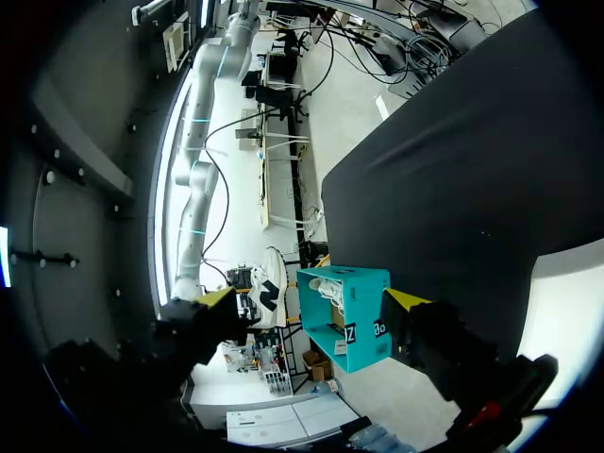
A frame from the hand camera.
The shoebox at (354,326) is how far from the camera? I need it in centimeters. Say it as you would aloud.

Forty-five centimetres

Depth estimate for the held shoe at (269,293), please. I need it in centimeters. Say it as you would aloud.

Sixty-one centimetres

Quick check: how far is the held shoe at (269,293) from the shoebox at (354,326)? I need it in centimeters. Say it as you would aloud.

Thirty centimetres

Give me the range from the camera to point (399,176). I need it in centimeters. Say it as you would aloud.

Forty-six centimetres

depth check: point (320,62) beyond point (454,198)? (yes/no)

Yes

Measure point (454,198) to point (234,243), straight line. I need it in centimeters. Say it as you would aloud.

Three hundred seventeen centimetres

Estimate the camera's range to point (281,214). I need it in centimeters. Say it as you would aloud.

Three hundred fifty-six centimetres

